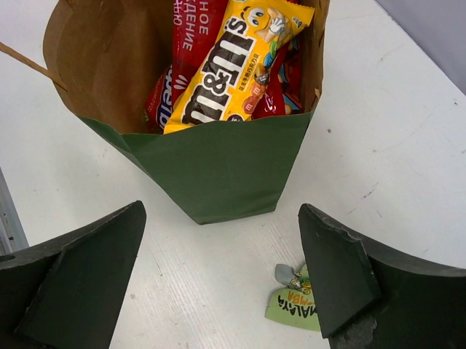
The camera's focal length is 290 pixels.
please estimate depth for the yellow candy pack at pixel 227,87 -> 19.8cm
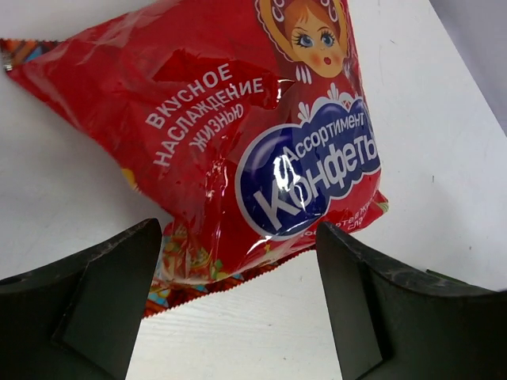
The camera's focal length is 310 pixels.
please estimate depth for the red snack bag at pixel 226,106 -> 14.8cm
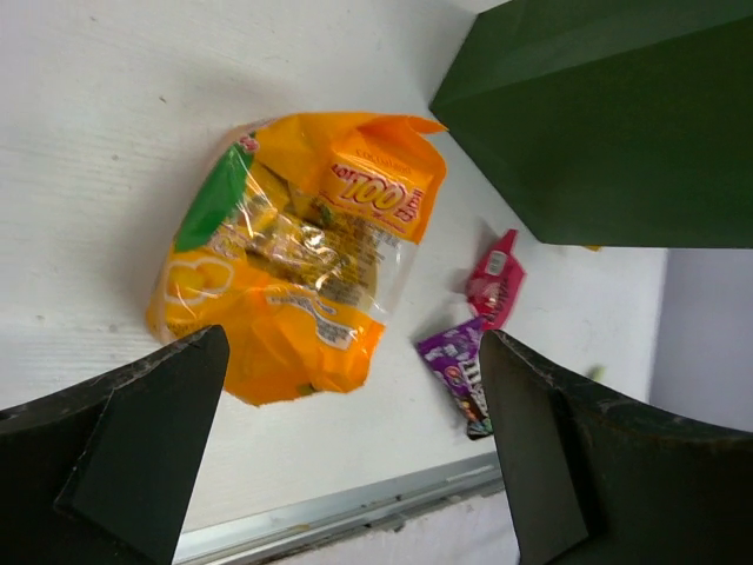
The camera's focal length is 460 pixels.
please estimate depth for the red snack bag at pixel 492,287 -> 43.2cm
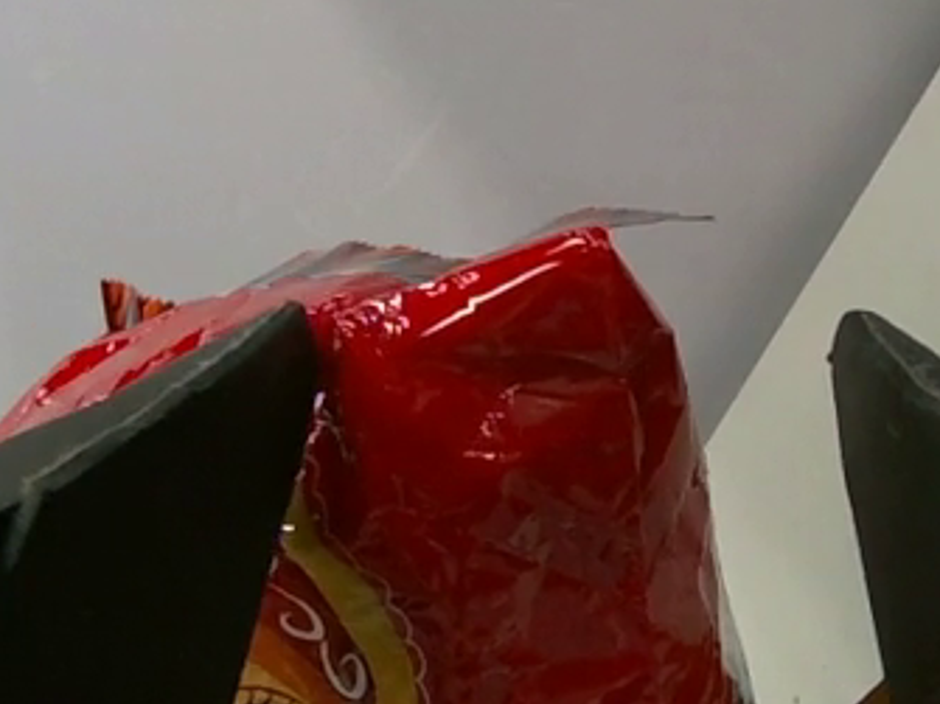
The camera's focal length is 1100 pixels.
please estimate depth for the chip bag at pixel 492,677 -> 14.8cm
